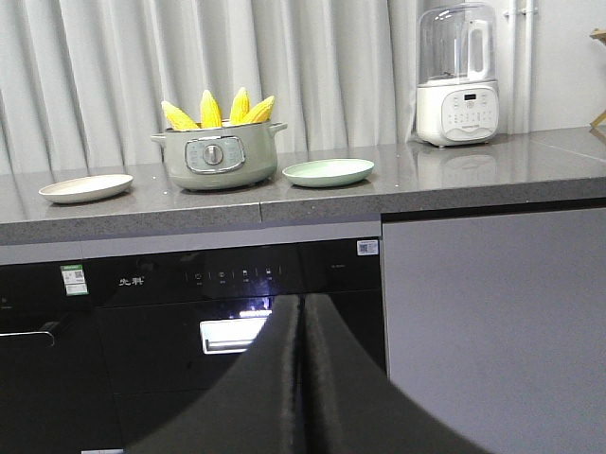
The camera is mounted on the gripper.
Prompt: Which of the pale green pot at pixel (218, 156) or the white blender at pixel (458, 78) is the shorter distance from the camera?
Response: The pale green pot.

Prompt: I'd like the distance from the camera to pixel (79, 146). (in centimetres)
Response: 153.2 cm.

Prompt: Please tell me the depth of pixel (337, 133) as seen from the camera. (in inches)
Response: 57.9 in.

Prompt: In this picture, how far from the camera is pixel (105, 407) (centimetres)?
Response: 102.9 cm.

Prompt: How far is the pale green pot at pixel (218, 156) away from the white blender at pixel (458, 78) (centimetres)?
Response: 71.8 cm.

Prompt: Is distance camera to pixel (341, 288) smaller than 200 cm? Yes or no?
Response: Yes.

